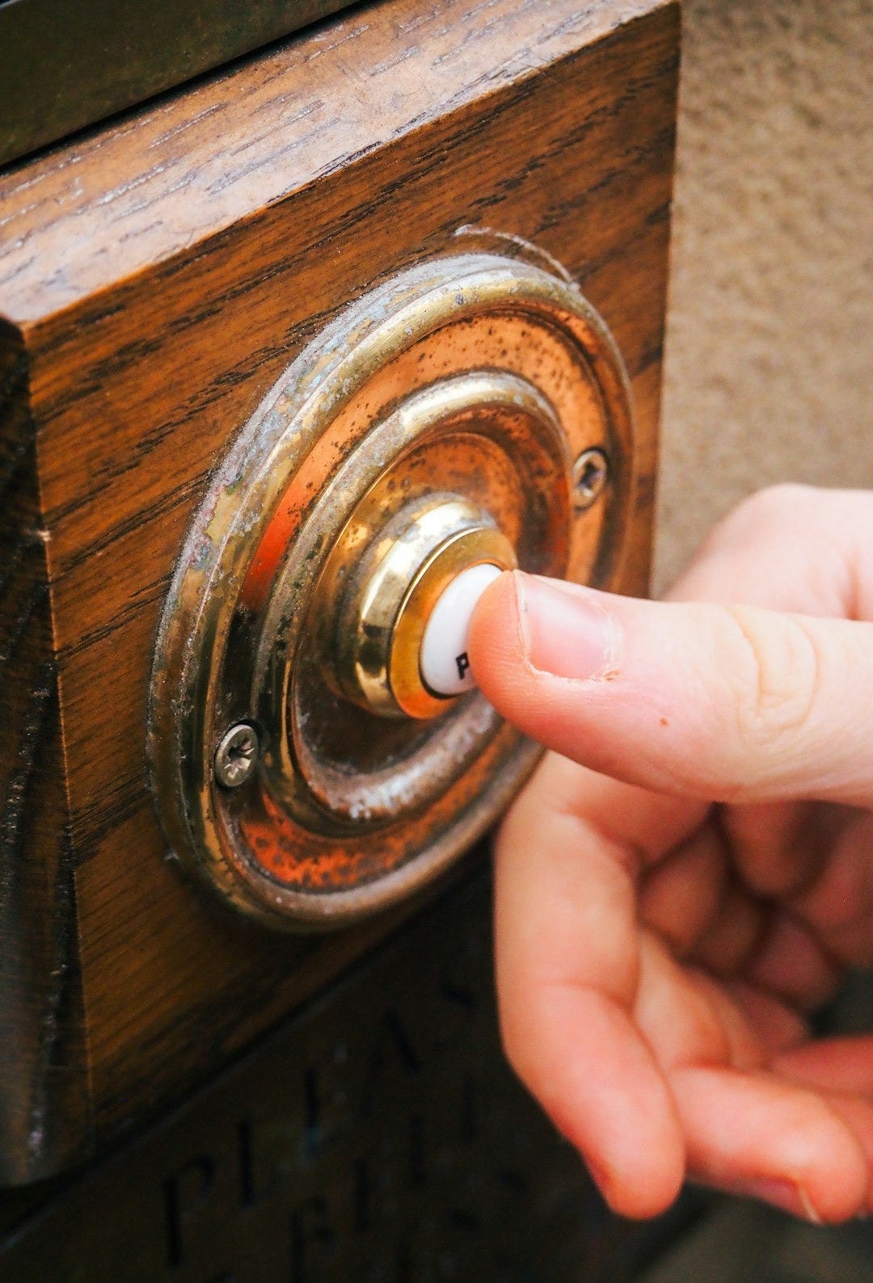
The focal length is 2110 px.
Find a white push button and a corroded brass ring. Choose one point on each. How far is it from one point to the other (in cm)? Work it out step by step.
White push button: pixel (453, 633), depth ≈ 22.4 cm
Corroded brass ring: pixel (298, 603), depth ≈ 21.1 cm
Difference across the image ≈ 1.6 cm
Depth difference = 22.4 - 21.1 = 1.3 cm
Distance = √(difference across the image² + depth difference²) = √(1.6² + 1.3²) = 2.1 cm
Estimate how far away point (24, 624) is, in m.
0.195
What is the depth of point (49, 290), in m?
0.184
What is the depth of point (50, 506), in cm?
18.8
